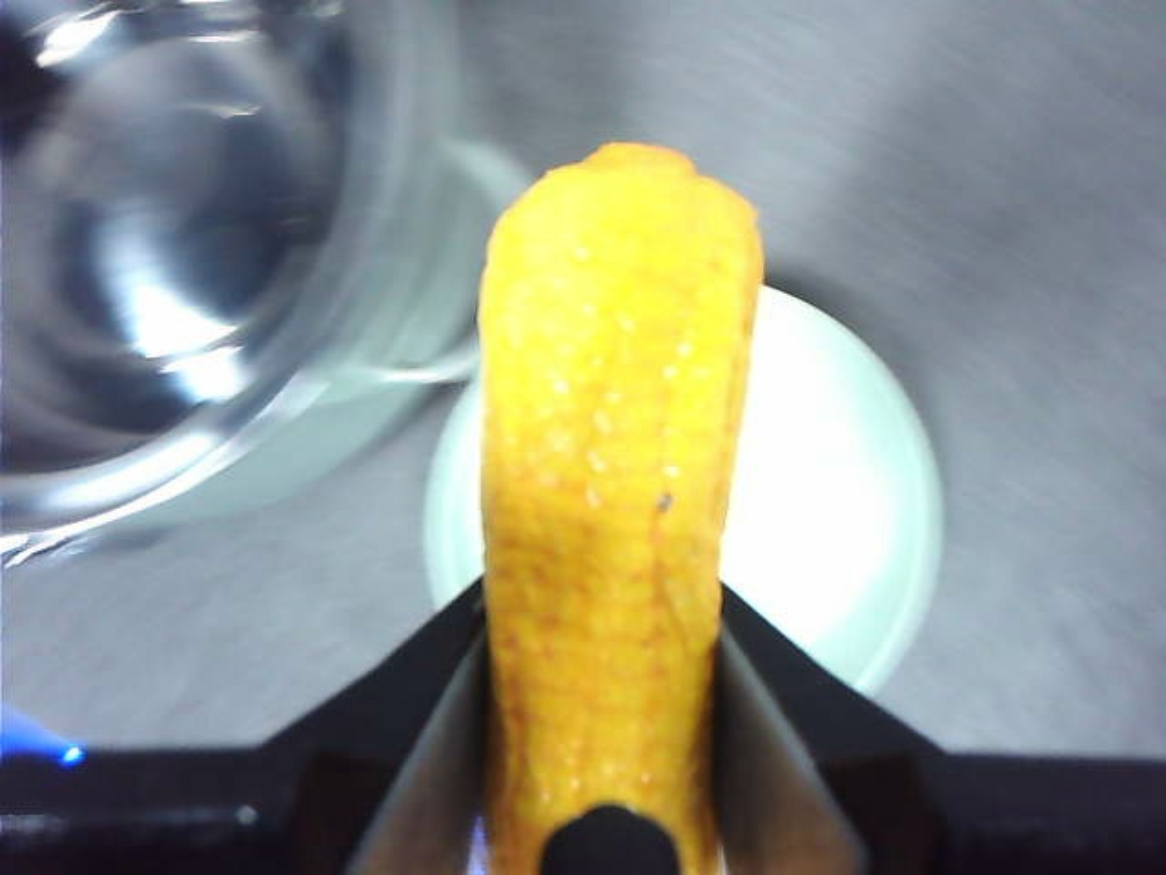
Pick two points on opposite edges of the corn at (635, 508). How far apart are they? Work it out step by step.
Physical span ≈ 3.0 cm
Edge pixels: (481, 508), (727, 508)
Span in the image = 727 − 481 = 246 px
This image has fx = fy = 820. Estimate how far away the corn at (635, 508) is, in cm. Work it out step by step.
Distance = focal length × physical span / span in the image = 820 × 3.0 / 246 = 10.0 cm
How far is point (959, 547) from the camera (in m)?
0.359
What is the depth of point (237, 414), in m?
0.224
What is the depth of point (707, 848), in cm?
10.3
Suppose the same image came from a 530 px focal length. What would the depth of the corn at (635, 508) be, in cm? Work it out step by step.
Distance = focal length × physical span / span in the image = 530 × 3.0 / 246 = 6.5 cm
